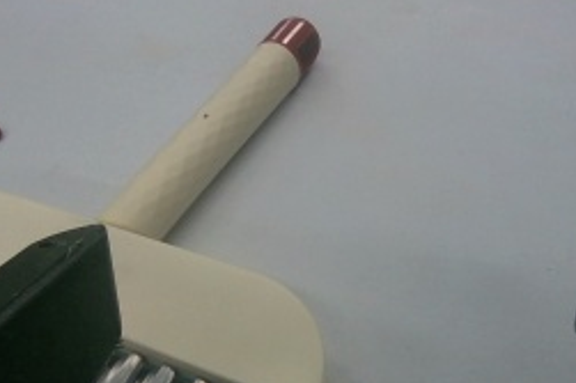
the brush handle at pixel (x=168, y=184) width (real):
2 centimetres
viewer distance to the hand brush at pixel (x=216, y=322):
14 centimetres
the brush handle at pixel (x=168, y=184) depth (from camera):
17 centimetres
